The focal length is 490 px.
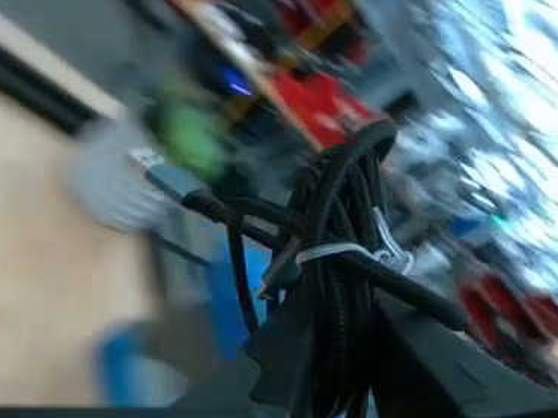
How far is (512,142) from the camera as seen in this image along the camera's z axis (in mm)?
4362

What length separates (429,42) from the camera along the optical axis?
478.5 cm

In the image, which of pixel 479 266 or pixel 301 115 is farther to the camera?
pixel 479 266

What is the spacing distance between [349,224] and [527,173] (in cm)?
475.6

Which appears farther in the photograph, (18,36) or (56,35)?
(56,35)

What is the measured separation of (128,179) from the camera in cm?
57.1

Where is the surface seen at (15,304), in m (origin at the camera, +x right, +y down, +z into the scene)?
(-0.231, 0.084, 0.423)

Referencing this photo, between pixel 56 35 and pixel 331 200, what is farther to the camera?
pixel 56 35

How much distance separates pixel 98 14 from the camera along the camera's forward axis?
3.36m

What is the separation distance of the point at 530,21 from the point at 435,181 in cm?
154.5

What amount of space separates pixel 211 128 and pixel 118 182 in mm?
130

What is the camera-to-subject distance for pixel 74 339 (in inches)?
17.75

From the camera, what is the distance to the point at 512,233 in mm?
4398

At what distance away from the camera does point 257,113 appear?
385.8cm

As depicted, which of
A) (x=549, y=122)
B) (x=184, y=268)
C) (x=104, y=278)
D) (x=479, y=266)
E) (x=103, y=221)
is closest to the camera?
(x=104, y=278)

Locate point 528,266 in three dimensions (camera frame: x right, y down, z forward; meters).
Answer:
(2.262, 0.525, 4.343)

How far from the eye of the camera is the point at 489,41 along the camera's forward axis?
14.268 ft

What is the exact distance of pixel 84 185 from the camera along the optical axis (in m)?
0.58

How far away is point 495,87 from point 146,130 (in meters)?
4.47

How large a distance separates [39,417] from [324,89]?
119.88 inches

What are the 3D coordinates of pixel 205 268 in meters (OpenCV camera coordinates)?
(-0.064, 0.052, 0.426)

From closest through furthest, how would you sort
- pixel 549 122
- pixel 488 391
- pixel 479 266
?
pixel 488 391 < pixel 549 122 < pixel 479 266

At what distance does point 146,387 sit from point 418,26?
16.642 ft
